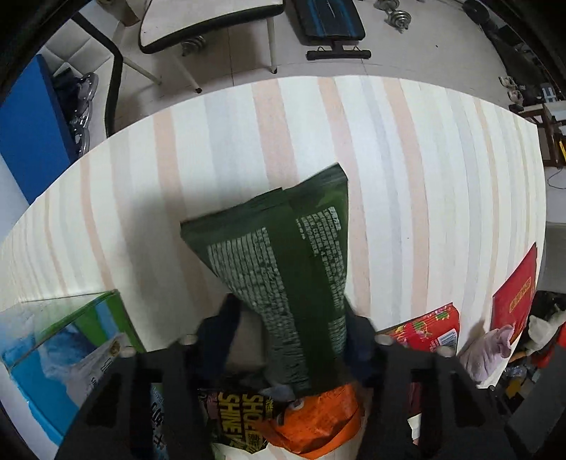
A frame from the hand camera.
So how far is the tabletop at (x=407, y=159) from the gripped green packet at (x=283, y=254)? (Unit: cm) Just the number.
9.1
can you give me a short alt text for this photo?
a dark gripper holds up a crumpled packet above a table with other colorful wrappers on it.
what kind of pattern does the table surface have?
it has soft stripes in pale peach and grey on an off-white background.
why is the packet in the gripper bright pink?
it's not pink, it's dark green
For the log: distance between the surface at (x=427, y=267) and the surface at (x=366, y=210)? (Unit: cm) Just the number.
5.9
